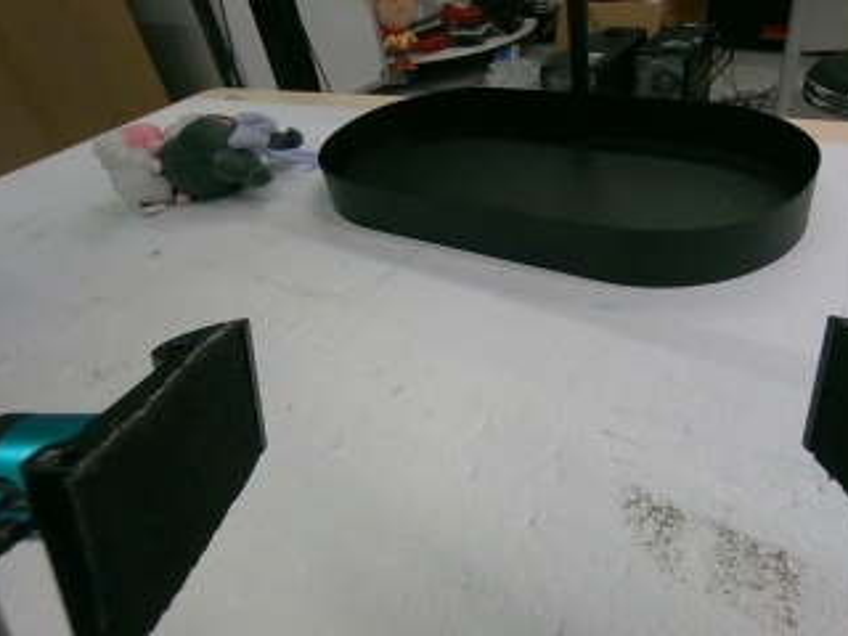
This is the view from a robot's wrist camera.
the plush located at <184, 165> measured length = 13.4 centimeters
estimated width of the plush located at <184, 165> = 5.6 centimeters
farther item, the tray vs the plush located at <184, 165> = the plush
